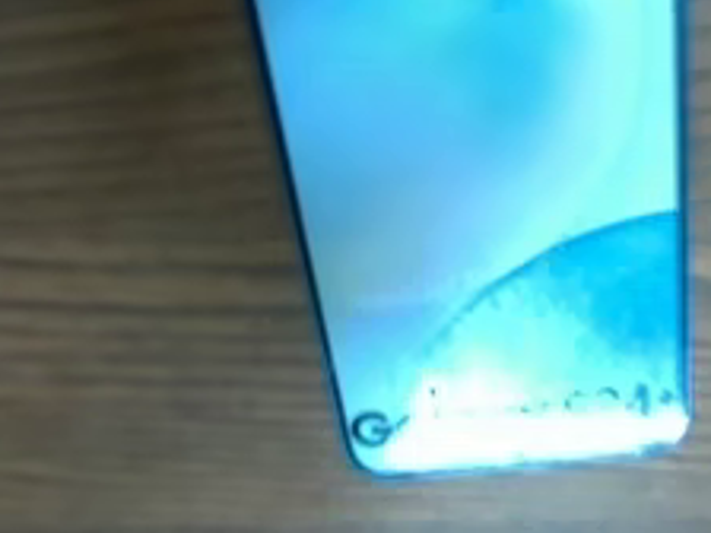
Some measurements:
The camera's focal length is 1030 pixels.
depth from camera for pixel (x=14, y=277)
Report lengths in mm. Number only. 221
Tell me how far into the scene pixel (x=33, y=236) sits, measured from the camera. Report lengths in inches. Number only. 8.5
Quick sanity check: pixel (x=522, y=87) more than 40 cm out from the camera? No.
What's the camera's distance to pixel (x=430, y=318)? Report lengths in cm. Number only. 20.7
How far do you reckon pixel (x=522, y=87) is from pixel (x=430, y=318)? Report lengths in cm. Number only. 5.1
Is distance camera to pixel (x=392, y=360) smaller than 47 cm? Yes.
